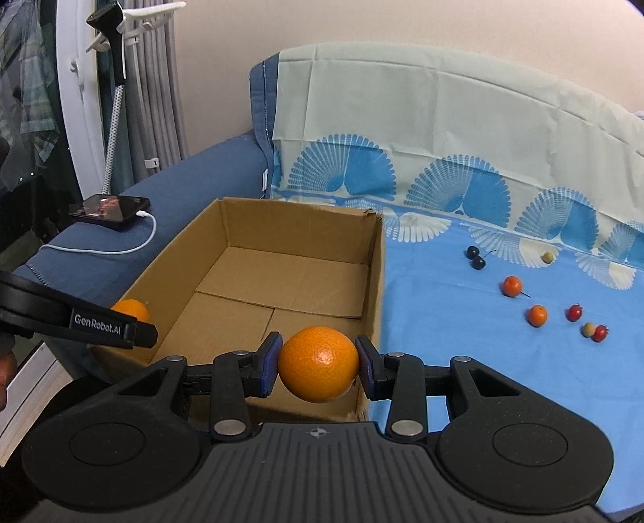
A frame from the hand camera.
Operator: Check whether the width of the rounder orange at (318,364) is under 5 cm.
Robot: Yes
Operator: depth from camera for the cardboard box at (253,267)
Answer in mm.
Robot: 508 mm.
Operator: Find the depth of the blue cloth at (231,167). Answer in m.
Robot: The depth is 0.619 m.
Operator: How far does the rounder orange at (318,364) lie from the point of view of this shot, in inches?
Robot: It's roughly 4.4 in from the lens.
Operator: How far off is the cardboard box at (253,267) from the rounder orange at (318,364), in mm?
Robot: It's about 413 mm.
